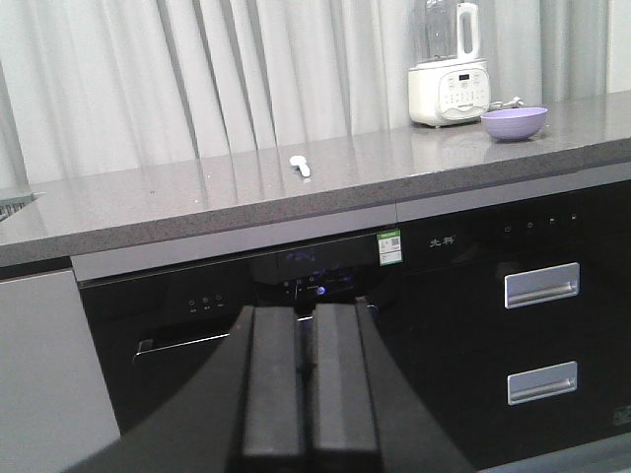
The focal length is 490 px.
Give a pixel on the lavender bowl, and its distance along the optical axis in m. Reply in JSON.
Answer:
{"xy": [515, 122], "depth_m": 1.024}

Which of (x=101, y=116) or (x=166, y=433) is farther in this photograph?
(x=101, y=116)

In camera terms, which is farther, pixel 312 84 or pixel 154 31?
pixel 312 84

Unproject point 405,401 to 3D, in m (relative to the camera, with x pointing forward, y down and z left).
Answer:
(0.080, 0.031, -0.017)

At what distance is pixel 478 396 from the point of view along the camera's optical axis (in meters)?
1.071

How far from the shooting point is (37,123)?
1418 mm

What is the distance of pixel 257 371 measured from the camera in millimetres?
90

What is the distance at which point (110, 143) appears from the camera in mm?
1462

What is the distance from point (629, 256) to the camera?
103.9 centimetres

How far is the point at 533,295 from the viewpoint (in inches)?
40.41

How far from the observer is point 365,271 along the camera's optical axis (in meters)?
0.948

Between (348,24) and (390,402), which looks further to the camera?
(348,24)

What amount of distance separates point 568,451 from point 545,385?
0.203 m

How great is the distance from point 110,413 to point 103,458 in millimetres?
997

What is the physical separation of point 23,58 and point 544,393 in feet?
5.202

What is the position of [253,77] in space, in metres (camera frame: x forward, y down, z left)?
(1.434, -0.406, 0.145)

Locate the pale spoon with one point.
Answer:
(300,167)

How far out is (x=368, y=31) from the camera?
57.64 inches

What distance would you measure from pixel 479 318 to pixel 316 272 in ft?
1.208
